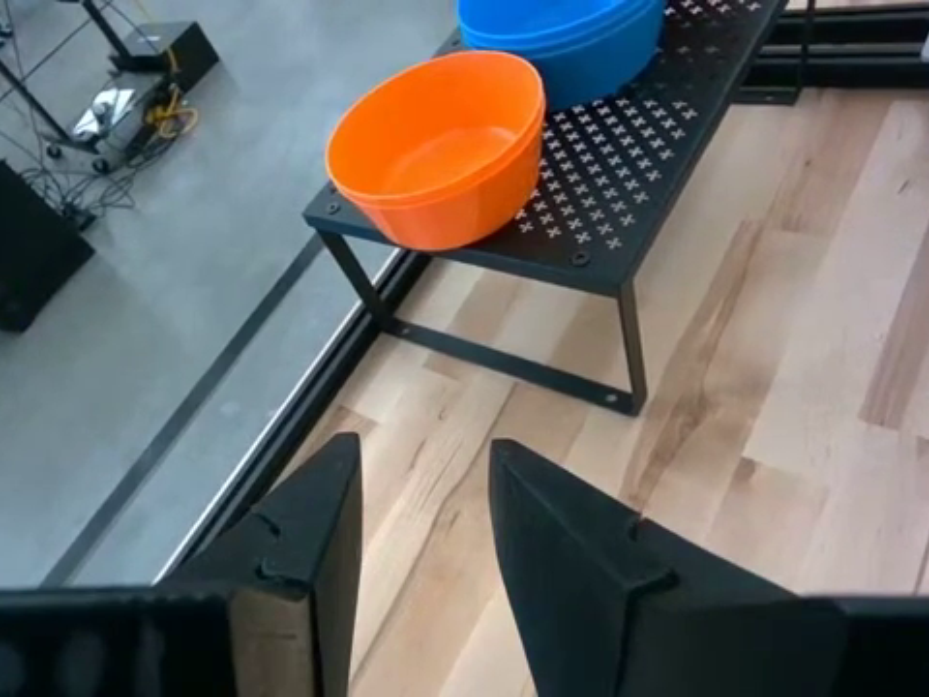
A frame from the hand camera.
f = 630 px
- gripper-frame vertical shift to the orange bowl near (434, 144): Up by 4.6 cm
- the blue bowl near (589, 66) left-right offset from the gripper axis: Right by 10.8 cm
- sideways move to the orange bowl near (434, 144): Right by 2.6 cm
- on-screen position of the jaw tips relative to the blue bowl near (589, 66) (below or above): Below
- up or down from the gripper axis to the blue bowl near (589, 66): Up
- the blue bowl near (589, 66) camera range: 34.5 cm
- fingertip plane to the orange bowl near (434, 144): 30.5 cm
